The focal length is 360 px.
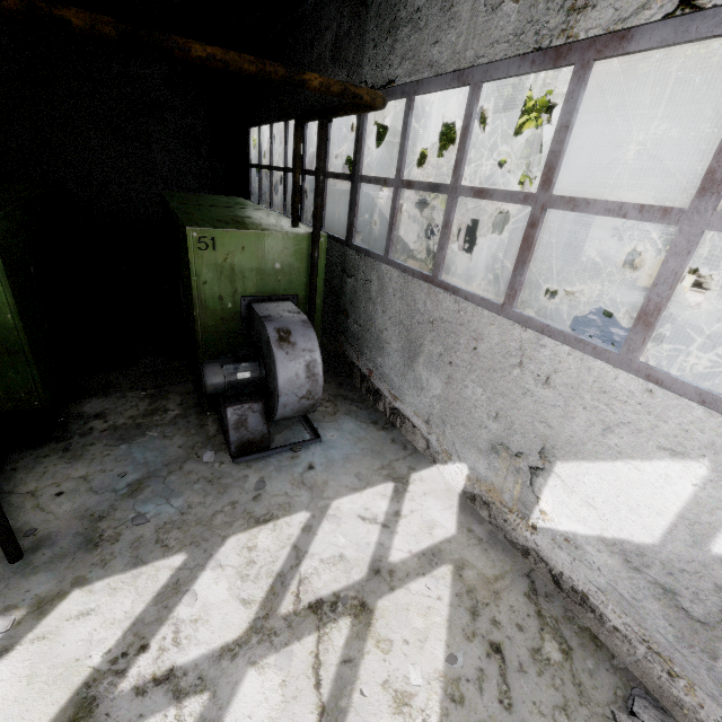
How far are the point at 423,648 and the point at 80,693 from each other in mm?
2827

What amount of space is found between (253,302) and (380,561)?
397 cm

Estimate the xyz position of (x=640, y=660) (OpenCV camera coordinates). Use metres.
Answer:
(2.56, 2.75, 3.31)

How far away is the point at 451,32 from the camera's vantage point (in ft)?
14.0

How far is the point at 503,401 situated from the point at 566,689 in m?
2.68

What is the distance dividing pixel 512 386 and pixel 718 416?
175cm

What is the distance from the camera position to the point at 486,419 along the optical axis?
4.55 m

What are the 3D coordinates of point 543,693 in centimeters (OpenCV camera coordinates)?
(160, 291, 316)

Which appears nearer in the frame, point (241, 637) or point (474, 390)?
point (241, 637)

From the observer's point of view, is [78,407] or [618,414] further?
[78,407]

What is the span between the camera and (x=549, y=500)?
3.92 metres

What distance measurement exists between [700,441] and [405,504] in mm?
3185

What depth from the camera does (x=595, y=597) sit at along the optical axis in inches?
142

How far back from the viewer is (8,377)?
14.9 feet

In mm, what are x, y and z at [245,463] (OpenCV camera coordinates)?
(-1665, 1470, 5199)

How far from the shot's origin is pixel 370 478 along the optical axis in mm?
5207

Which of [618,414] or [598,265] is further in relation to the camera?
[598,265]

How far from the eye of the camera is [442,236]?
4.88 metres

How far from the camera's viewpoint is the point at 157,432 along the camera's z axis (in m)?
5.52

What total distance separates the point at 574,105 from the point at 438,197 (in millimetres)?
16929

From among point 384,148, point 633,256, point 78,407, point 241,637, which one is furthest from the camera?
point 633,256

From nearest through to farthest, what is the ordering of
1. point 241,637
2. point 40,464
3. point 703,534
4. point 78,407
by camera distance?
point 703,534, point 241,637, point 40,464, point 78,407

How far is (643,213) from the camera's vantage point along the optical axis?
2.90 metres
